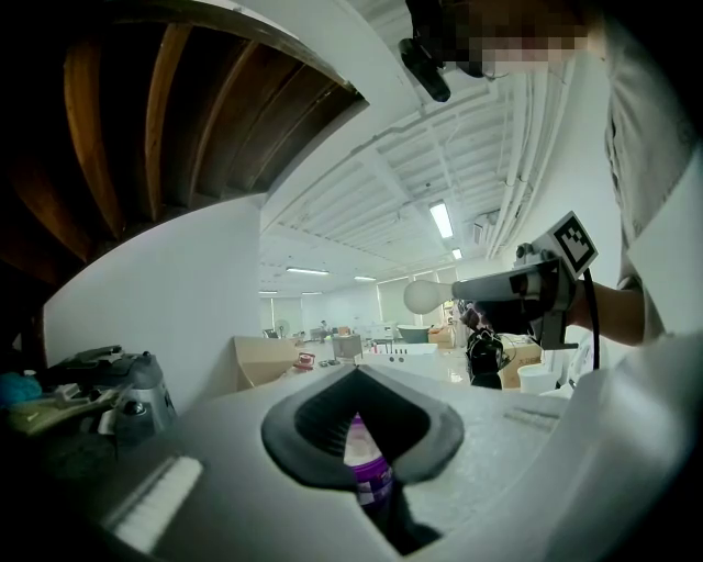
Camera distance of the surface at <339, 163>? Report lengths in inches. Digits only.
44.6
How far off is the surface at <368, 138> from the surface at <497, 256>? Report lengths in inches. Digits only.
188.4
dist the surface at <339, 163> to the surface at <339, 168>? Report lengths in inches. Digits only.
2.1
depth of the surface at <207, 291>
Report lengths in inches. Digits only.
39.6
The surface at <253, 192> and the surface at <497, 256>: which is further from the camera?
surface at <497, 256>
